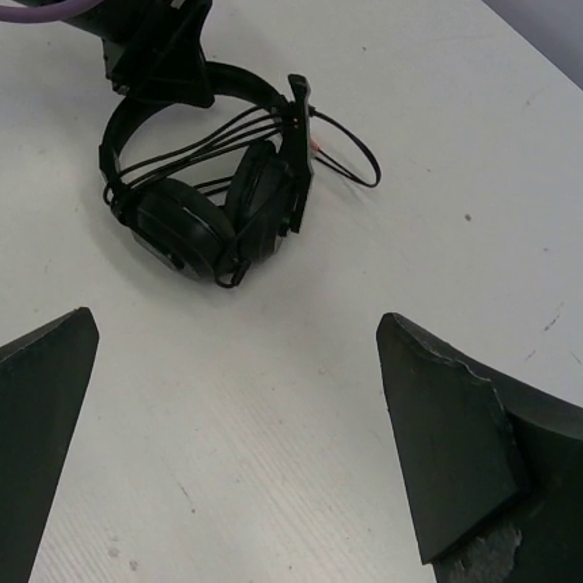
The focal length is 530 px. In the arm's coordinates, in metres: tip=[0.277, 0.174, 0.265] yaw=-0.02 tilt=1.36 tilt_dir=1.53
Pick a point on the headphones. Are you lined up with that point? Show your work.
Headphones: pixel (198, 221)
Where the gripper would land if it went straight down: (210, 450)
Offset right in the image ≈ -0.017 m
Offset up in the image ≈ 0.141 m
Image right, in the arm's axes = (cos(yaw), sin(yaw)) = (cos(-0.02), sin(-0.02)) = (1.000, -0.020)
Image up, in the arm's axes = (-sin(yaw), cos(yaw)) = (0.020, 1.000)
Move = offset right · image right + offset up · image up = -0.017 · (1.000, -0.020) + 0.141 · (0.020, 1.000) = (-0.014, 0.141) m
New position = tip + move = (0.277, 0.174) + (-0.014, 0.141) = (0.263, 0.315) m
Distance to move = √((-0.014)² + 0.141²) = 0.142 m
Lined up (within 0.02 m)? 0.142 ≥ 0.02, so no
